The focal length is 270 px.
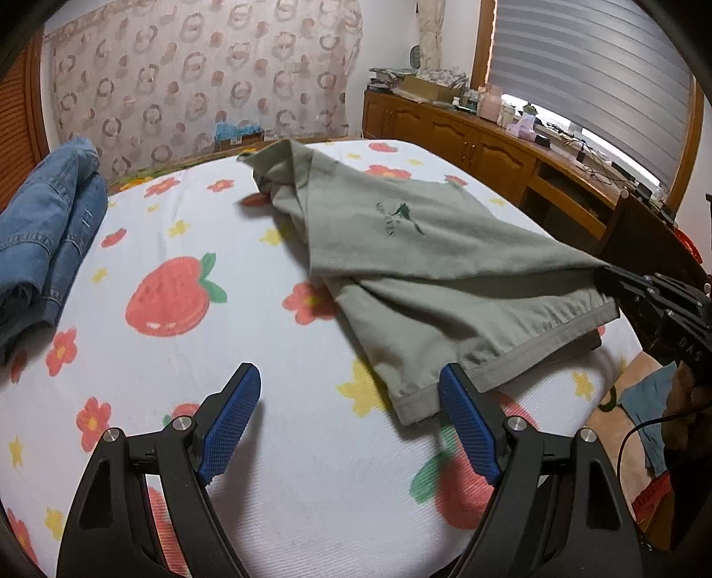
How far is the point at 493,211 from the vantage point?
281 millimetres

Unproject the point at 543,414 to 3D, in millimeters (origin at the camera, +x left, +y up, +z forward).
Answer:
(-115, -68, 123)

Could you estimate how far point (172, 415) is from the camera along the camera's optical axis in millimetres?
111

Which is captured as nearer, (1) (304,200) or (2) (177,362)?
(2) (177,362)

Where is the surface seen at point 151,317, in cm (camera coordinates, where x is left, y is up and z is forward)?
(13.2, -1.2, 15.0)

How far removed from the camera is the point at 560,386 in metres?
0.135

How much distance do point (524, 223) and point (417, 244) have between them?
0.198 metres

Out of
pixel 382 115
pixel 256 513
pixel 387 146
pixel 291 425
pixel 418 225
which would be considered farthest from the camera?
pixel 382 115

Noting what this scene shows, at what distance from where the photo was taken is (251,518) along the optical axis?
0.278ft

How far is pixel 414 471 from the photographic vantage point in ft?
0.347

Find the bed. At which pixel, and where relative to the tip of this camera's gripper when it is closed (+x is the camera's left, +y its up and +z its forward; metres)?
(276,337), offset (0.040, 0.013, 0.020)

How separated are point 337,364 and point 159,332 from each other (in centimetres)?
11.4

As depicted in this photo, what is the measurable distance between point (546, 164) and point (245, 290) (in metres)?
1.336

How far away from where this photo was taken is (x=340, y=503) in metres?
0.094

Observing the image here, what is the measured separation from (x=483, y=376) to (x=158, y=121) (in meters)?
2.096

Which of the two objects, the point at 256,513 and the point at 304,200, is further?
the point at 304,200

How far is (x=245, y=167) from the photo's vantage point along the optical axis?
1.027ft

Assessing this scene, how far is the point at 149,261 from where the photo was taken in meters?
0.187
